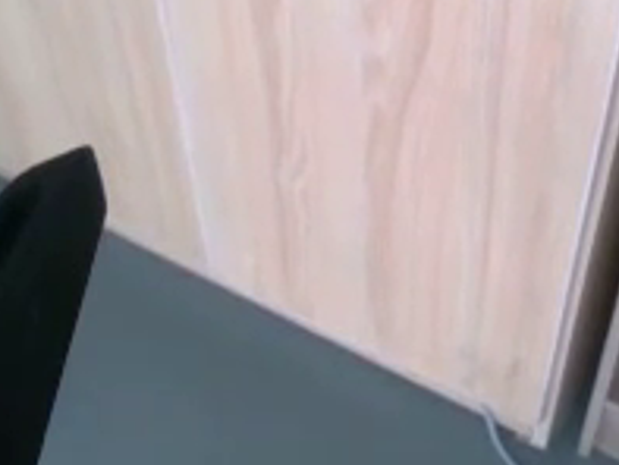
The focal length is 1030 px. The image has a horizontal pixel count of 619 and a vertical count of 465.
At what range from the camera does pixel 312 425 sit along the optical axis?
1082 millimetres

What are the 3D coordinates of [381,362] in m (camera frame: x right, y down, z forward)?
(0.077, 0.135, 1.081)

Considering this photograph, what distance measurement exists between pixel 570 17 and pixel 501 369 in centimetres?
40.5

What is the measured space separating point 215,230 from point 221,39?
0.26 metres

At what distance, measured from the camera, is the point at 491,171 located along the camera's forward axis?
2.612 ft

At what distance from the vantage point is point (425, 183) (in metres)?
0.85

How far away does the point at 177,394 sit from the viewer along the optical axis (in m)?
1.11

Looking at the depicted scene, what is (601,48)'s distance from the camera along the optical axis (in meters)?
0.67

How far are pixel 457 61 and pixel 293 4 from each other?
136mm

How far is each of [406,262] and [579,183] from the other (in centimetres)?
21.3

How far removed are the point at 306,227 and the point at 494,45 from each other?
0.32 metres

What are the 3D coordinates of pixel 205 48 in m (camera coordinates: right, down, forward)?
(-0.085, -0.155, 0.877)

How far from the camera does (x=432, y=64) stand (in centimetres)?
75.5

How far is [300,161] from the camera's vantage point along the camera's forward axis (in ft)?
2.99

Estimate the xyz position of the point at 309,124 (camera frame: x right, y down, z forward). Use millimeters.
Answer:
(2, -92, 873)

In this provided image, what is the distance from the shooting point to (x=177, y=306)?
1177mm

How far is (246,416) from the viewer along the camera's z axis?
3.588ft
